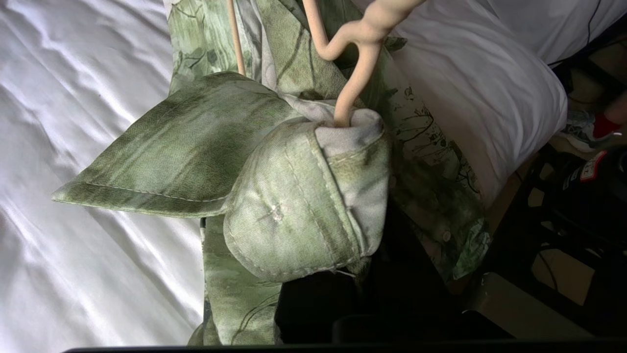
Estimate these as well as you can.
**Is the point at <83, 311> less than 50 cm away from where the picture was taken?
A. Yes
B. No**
A.

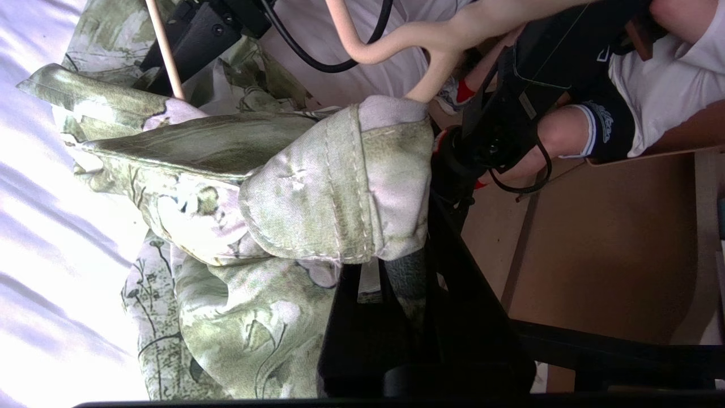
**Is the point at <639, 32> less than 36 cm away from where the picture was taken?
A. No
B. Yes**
A.

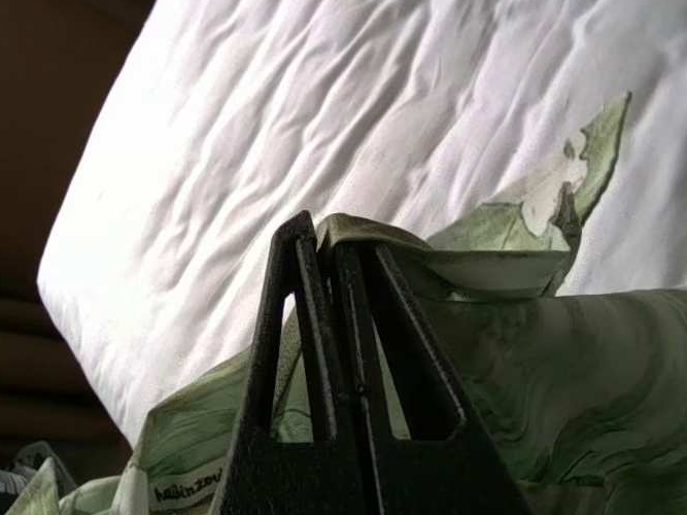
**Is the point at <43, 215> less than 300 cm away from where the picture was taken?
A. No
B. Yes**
B.

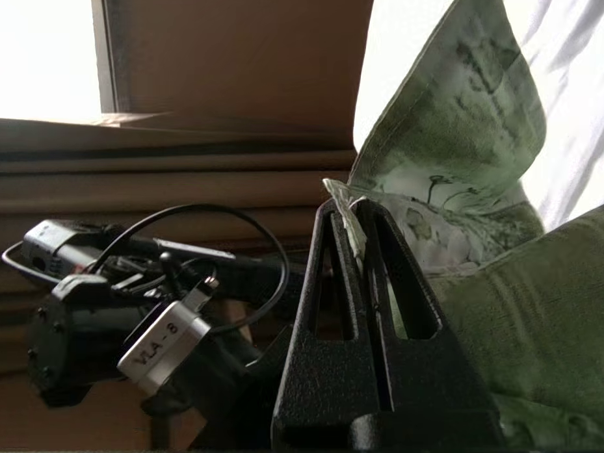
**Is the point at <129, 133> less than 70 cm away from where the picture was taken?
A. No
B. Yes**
A.

